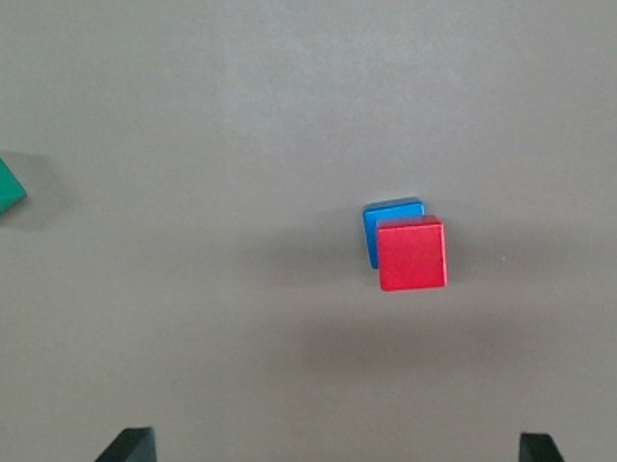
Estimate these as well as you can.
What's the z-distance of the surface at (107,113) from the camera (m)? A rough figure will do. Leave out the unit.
0.56
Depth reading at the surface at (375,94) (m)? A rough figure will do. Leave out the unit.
0.53
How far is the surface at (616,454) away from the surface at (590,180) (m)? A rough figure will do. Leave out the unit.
0.26
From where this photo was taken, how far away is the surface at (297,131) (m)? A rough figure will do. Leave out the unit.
0.54
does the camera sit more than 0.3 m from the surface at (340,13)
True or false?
true
